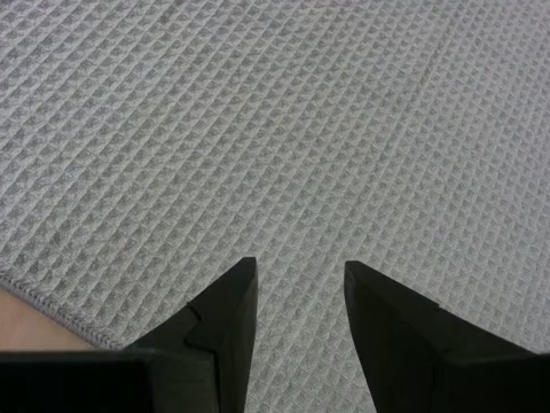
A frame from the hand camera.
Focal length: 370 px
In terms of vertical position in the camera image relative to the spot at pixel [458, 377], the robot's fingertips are further up.
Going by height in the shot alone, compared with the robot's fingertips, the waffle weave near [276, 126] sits higher.
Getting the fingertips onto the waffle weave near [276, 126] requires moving 6 mm left, 31 mm up and 94 mm forward.
